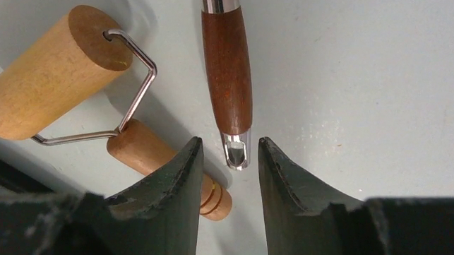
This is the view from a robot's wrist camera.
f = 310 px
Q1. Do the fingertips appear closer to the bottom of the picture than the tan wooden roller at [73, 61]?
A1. Yes

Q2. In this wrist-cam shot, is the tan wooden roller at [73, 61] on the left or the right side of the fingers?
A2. Left

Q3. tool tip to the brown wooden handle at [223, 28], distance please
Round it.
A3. 0.06 m

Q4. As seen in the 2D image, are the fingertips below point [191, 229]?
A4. No

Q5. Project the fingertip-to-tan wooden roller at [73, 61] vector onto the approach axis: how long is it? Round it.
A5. 0.03 m

